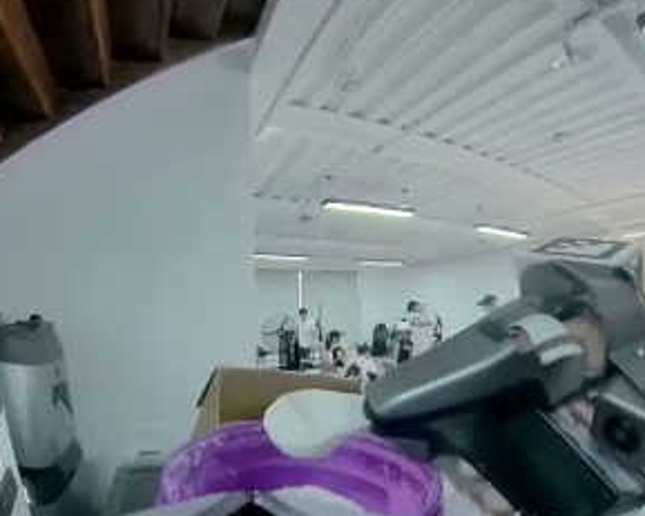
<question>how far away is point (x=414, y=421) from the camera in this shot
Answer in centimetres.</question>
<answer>14.8</answer>
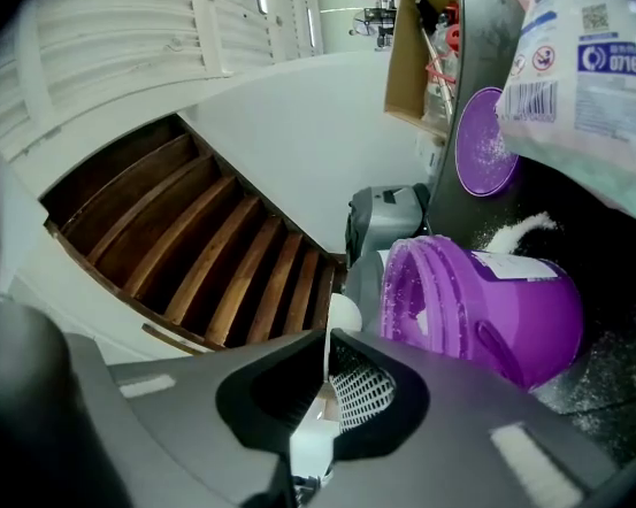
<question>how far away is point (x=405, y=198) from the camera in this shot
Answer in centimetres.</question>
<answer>93.6</answer>
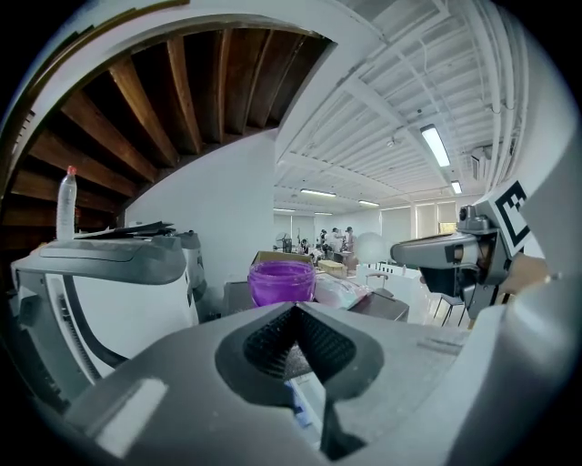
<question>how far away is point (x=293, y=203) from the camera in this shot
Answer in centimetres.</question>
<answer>478.7</answer>
